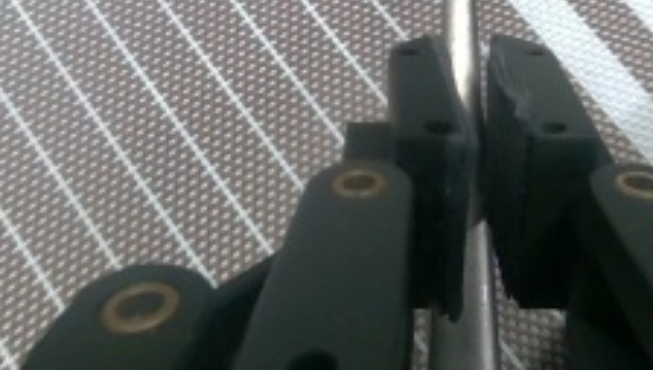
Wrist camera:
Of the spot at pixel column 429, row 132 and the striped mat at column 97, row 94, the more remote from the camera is the striped mat at column 97, row 94.
